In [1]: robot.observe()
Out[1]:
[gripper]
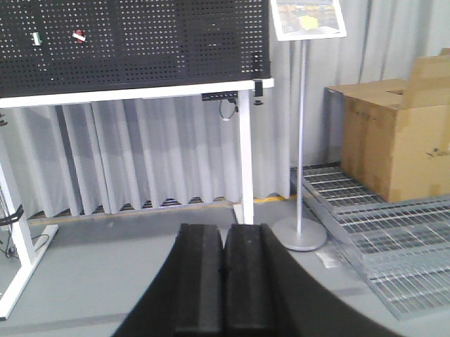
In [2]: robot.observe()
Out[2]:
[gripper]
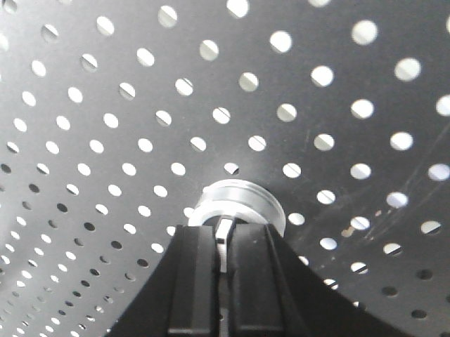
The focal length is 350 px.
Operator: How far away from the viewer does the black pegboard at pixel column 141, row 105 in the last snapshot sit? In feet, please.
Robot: 0.5
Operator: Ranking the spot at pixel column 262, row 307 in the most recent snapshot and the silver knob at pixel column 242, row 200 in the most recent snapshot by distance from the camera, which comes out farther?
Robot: silver knob at pixel column 242, row 200 in the most recent snapshot
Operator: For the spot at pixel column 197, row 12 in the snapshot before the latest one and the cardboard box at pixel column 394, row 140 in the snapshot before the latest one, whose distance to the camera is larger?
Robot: cardboard box at pixel column 394, row 140 in the snapshot before the latest one
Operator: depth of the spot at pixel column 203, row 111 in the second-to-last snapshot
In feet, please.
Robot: 6.4
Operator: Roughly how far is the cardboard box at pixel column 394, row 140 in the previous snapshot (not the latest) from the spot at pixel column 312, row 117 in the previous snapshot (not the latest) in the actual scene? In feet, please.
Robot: 2.3
